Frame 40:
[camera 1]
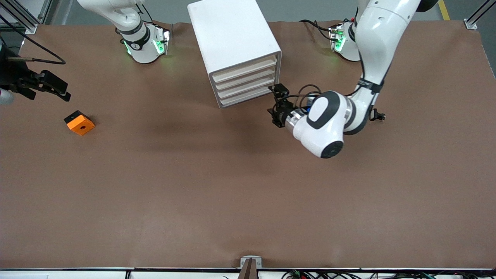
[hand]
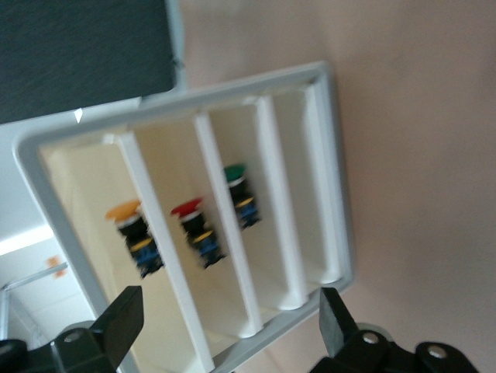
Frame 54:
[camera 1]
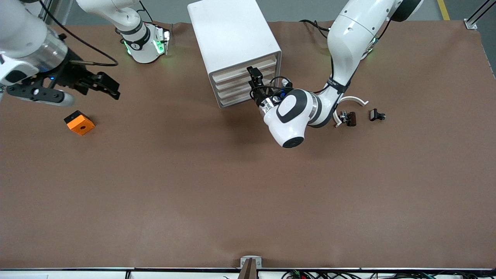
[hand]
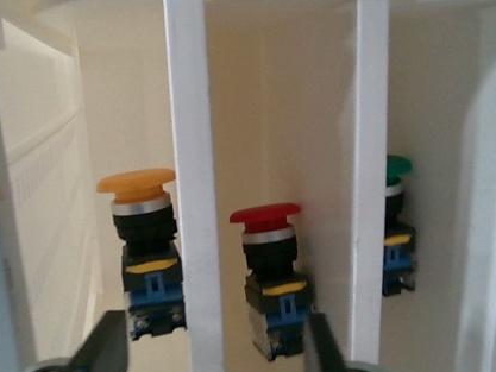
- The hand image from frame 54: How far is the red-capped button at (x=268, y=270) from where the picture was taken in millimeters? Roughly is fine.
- 248 millimetres
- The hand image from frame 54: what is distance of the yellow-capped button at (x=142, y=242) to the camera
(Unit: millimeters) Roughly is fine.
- 219 millimetres
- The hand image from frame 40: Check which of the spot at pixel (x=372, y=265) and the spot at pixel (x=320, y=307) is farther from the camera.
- the spot at pixel (x=372, y=265)
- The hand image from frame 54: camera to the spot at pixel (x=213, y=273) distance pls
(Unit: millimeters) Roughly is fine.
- 156 millimetres
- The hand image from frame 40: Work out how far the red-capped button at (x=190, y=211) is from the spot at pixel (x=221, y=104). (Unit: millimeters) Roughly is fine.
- 140 millimetres
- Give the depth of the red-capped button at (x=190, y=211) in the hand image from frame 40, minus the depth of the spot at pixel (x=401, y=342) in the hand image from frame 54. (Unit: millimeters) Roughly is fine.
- 72 millimetres
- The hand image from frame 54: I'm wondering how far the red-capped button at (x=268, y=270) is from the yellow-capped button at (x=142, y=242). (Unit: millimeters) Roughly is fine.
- 70 millimetres
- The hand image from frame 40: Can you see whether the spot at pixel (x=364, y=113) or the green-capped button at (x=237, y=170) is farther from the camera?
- the green-capped button at (x=237, y=170)
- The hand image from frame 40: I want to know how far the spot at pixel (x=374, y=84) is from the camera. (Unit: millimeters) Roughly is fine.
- 284 millimetres
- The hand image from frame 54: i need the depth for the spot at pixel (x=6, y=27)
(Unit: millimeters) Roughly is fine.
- 158 millimetres
